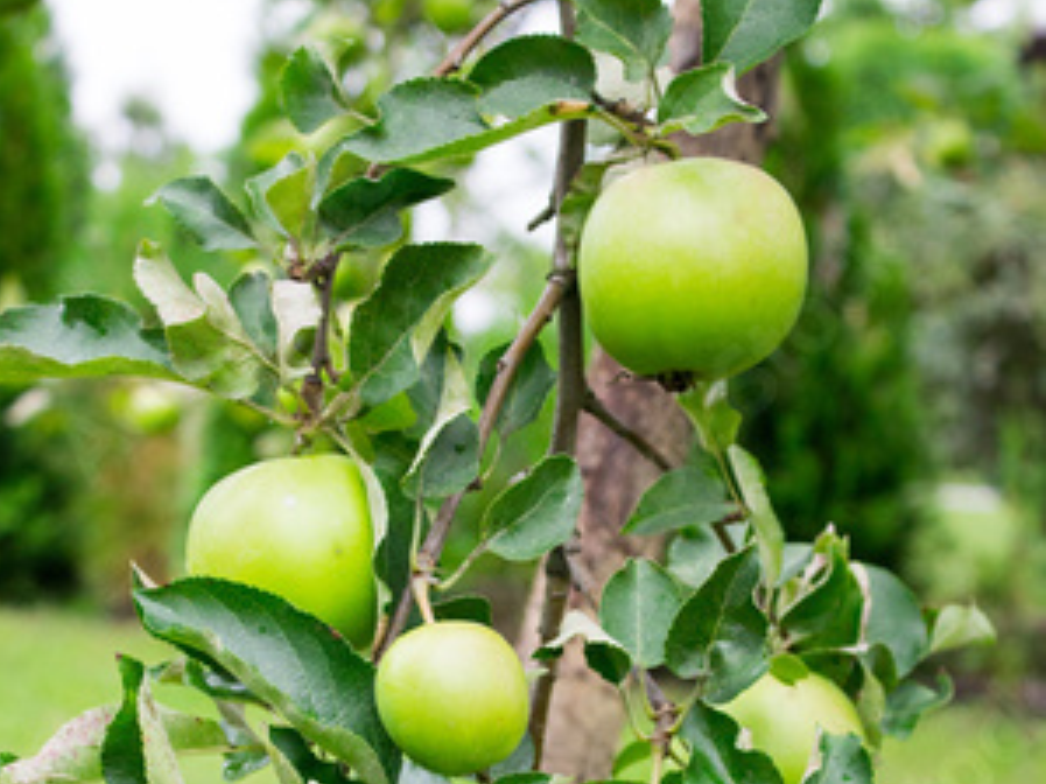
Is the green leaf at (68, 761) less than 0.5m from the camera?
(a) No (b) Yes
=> (a) No
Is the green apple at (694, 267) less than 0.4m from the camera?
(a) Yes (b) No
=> (b) No
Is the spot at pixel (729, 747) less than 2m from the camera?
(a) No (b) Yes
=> (b) Yes
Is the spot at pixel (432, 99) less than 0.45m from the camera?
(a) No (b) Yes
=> (a) No
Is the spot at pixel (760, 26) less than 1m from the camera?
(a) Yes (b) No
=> (a) Yes
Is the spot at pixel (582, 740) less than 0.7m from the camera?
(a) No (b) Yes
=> (a) No
